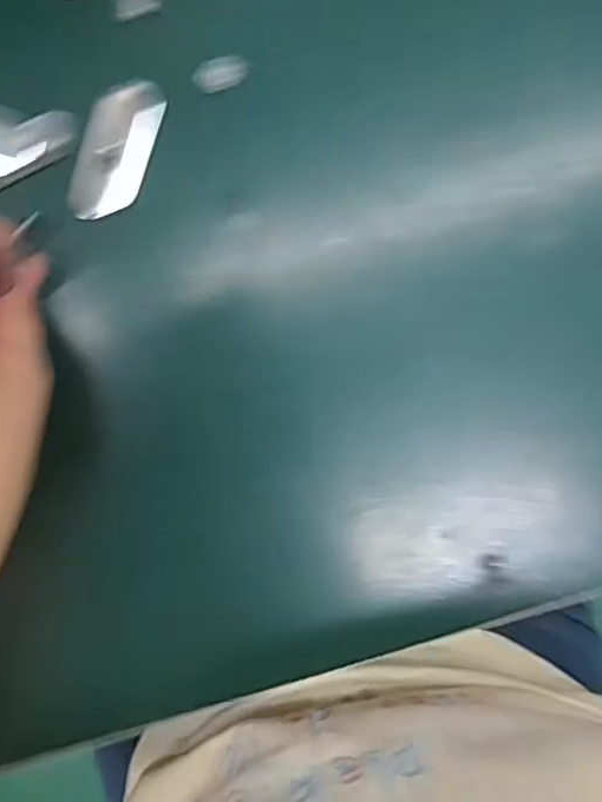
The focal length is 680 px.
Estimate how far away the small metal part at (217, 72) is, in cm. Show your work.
Edges: (193, 83), (248, 65)
Real size ~ 2.2 cm
Size in pixels = sqrt((248 - 193)**2 + (83 - 65)**2) = 58 px
Depth = focal length * real size / size in pixels = 680 * 2.2 / 58 = 25.8 cm
